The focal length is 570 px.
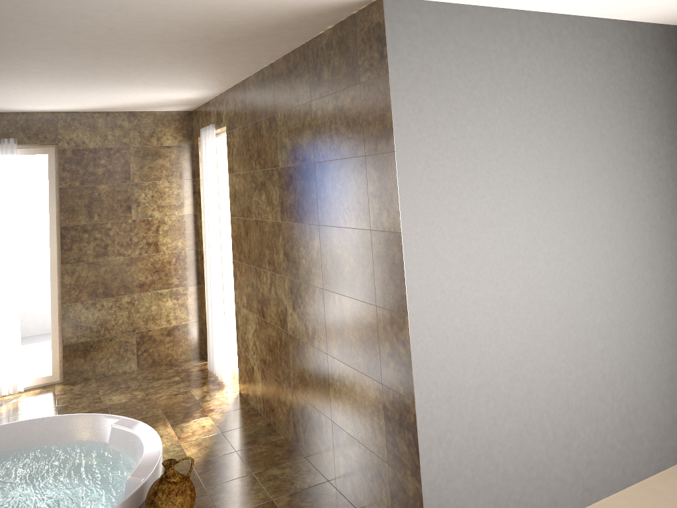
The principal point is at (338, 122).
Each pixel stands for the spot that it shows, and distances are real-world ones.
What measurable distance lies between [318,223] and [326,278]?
0.31 metres

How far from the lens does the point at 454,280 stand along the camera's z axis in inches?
103

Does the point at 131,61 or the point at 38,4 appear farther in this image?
the point at 131,61

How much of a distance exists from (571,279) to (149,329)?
4180 mm

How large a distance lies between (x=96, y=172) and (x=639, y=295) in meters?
4.65

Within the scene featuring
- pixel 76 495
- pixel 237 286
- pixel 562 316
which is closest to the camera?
pixel 562 316

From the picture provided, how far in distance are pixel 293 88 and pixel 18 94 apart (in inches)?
91.9

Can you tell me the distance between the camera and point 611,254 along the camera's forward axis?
310 cm

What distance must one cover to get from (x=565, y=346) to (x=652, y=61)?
1780 millimetres

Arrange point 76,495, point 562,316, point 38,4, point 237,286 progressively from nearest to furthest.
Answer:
point 38,4 → point 562,316 → point 76,495 → point 237,286

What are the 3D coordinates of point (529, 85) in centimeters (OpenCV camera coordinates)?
(100, -19, 297)

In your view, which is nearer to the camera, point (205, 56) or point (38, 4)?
point (38, 4)

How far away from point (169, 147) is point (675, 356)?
460 cm

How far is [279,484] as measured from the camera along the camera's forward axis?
3212mm

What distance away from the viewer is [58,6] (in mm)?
2457

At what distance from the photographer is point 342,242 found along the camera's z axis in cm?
302

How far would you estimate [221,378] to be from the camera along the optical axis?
4.94m

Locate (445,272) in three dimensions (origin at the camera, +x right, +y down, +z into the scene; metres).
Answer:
(0.49, 0.68, 2.59)

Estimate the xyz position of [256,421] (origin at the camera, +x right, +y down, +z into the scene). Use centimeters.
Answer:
(-59, 214, 409)

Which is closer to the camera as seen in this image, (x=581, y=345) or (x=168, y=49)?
(x=581, y=345)

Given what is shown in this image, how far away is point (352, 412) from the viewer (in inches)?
116

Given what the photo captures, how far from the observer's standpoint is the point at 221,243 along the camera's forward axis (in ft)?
18.8

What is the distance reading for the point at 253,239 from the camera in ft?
14.1
